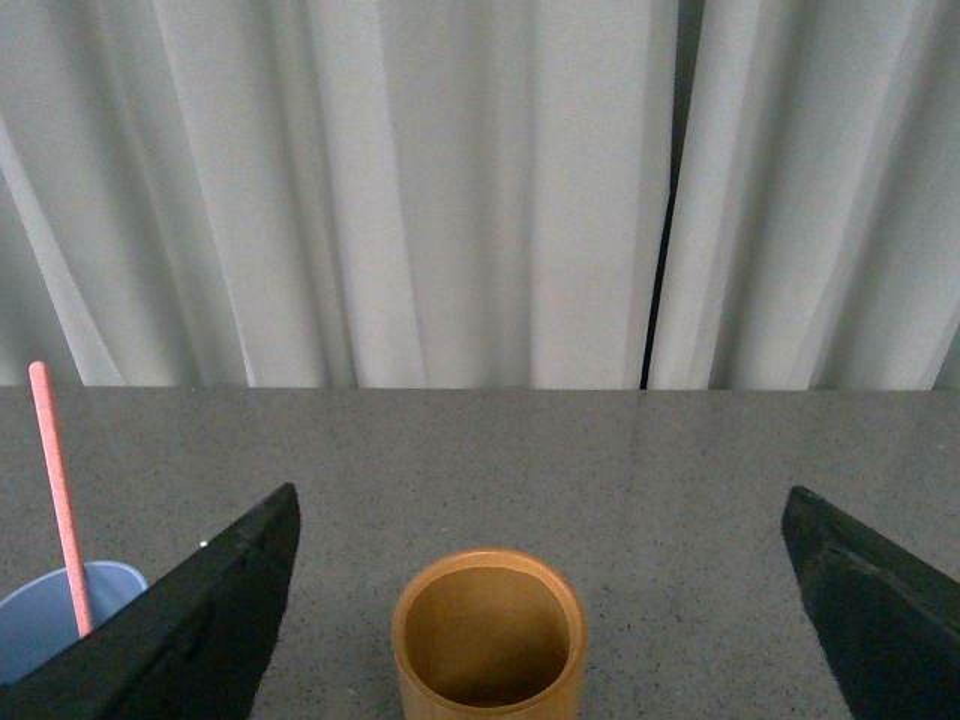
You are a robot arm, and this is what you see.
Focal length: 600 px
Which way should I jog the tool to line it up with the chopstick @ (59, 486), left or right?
Left.
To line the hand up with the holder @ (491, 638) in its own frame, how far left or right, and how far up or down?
Left 0.3 centimetres / down 20.6 centimetres.
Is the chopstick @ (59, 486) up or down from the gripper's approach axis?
Down.
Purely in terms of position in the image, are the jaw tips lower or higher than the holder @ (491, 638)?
Higher.
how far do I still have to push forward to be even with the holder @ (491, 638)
12.1 centimetres.
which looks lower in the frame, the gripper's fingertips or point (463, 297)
The gripper's fingertips.
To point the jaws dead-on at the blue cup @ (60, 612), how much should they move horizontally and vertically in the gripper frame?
Left 22.7 centimetres / down 19.5 centimetres.
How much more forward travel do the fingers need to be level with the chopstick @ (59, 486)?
15.1 centimetres.
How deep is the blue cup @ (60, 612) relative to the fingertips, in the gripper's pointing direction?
12.6 centimetres.
